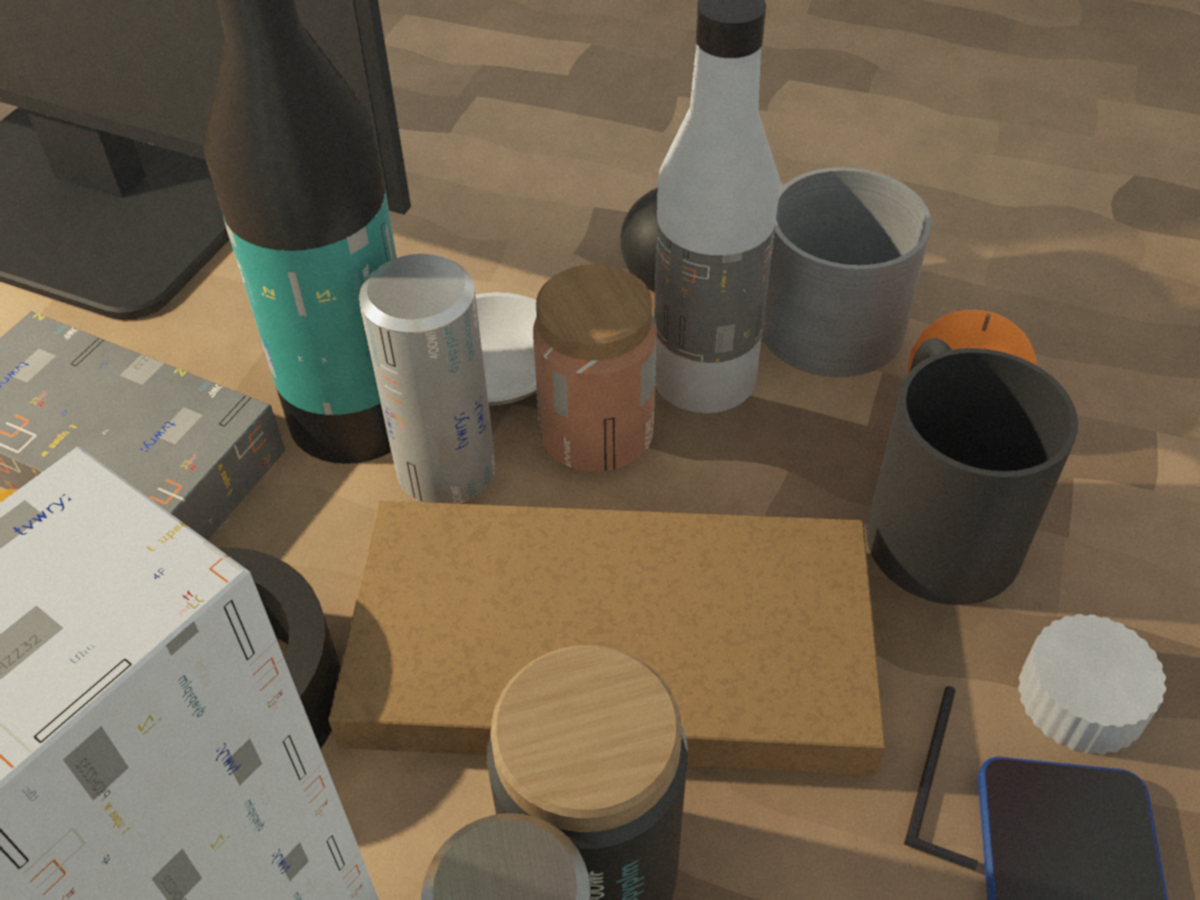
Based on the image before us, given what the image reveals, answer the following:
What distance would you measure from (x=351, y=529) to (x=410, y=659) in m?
0.11

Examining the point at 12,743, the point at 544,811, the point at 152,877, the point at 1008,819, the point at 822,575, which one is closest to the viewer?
the point at 12,743

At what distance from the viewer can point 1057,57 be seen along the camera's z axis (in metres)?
0.92

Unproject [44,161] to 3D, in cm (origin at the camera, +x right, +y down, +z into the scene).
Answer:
(-37.7, -19.6, 83.8)

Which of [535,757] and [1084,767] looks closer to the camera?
[535,757]

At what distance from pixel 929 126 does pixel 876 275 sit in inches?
10.57

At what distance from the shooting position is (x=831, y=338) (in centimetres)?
68.8

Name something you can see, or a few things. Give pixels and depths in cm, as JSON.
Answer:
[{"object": "mug", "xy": [955, 506], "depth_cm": 55.4}, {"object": "hex key", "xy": [926, 789], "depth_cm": 54.1}]

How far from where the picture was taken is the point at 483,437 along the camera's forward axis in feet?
2.06

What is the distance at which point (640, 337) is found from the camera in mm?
602

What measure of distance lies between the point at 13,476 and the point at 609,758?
395mm

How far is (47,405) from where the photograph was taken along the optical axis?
0.65 metres

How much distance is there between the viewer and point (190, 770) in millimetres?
271

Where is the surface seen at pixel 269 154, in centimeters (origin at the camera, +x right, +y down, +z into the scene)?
(-14.1, -12.6, 52.5)

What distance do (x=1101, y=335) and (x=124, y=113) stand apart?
59.4cm

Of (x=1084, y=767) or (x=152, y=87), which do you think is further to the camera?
(x=152, y=87)

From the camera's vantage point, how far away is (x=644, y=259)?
71.7 centimetres

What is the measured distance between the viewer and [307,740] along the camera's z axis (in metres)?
0.31
